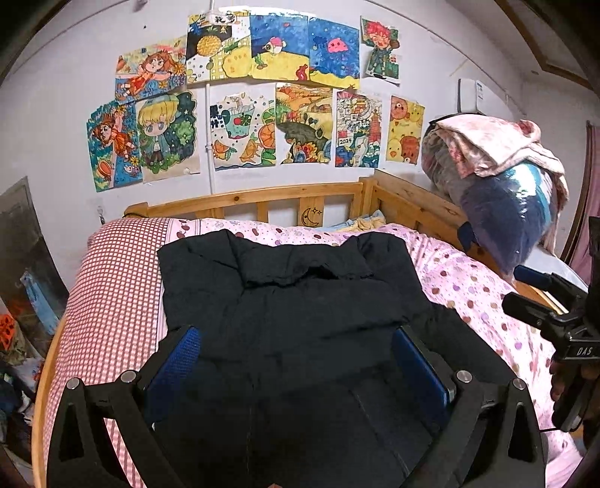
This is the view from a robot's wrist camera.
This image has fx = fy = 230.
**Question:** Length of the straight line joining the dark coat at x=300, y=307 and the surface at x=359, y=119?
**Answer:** 1.00 m

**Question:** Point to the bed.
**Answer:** x=112, y=285

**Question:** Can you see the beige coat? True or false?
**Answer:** false

